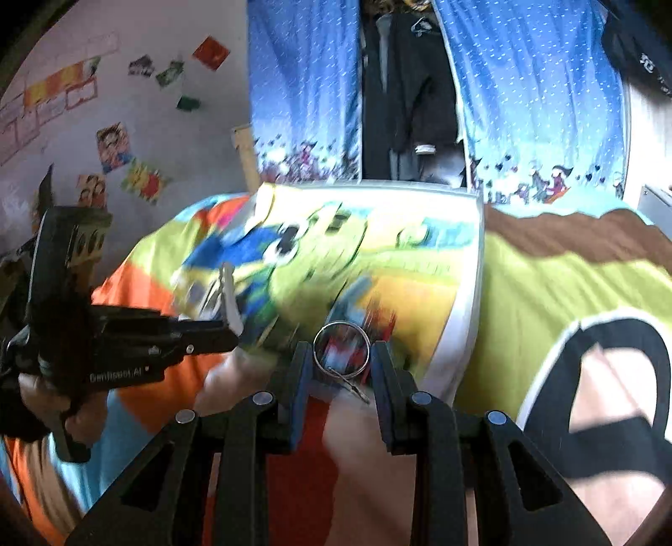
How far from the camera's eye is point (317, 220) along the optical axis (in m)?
0.39

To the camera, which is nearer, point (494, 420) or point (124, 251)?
point (494, 420)

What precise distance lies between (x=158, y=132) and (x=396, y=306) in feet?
7.67

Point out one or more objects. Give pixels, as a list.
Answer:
- silver metal hoop ring (342, 350)

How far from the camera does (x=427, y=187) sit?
31.0 centimetres

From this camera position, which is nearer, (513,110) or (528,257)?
(528,257)

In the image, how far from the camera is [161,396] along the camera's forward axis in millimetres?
251

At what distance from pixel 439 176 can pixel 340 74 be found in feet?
2.42

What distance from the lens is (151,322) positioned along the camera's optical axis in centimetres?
16.7

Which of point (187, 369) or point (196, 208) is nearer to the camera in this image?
point (187, 369)

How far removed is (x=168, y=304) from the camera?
1.278 ft

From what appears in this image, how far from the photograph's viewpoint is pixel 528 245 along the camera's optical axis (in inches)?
10.90

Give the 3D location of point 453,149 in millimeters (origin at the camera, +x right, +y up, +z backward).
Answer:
(489, 562, -898)

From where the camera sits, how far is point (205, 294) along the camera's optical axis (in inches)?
12.47

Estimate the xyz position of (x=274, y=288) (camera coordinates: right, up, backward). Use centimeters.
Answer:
(-7.8, -0.5, -32.0)

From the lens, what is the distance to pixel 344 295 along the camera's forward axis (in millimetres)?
276

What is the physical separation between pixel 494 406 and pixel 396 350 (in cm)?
10.1

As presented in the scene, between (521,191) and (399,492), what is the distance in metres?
0.95
